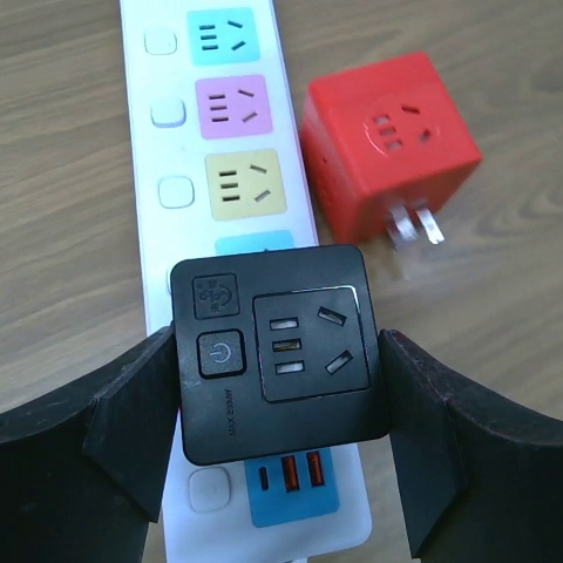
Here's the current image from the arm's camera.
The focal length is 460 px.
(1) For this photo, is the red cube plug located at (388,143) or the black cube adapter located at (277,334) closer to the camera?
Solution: the black cube adapter
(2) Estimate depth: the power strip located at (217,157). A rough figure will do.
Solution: roughly 21 cm
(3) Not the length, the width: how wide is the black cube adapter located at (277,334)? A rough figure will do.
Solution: roughly 6 cm
